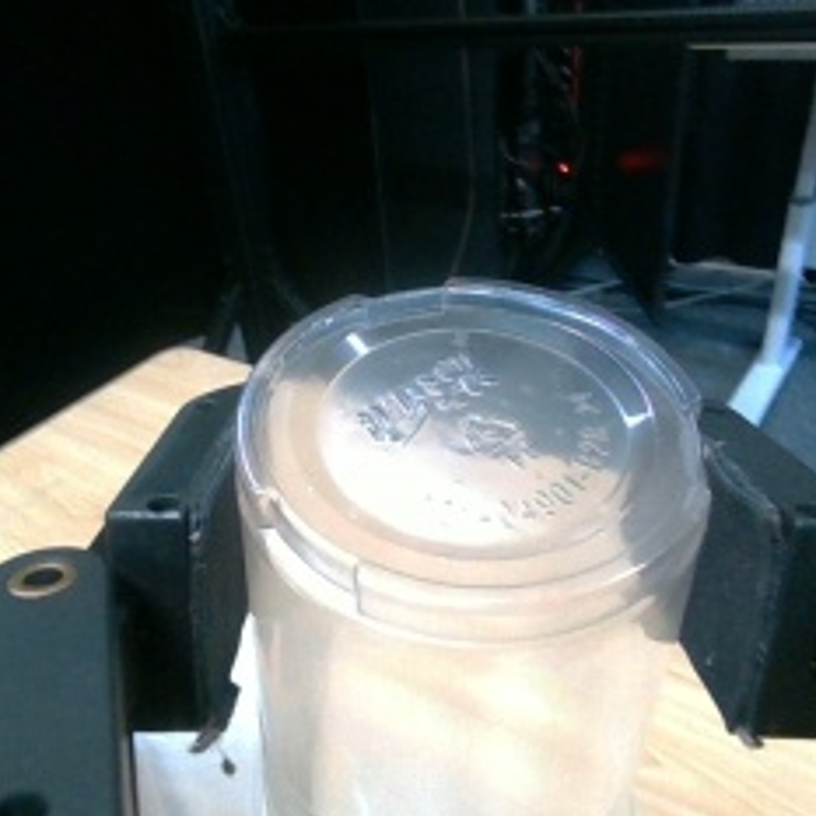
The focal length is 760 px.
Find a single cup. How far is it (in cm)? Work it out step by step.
Location: (467, 555)
Opposite edges: (246, 556), (695, 556)
Span in pixels = 695 - 246 = 449 px
Real span ≈ 4.7 cm
Depth = focal length * real span / span in pixels = 760 * 4.7 / 449 = 8.0 cm
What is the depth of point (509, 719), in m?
0.08
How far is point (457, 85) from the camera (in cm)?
140.8
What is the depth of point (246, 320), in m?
1.68
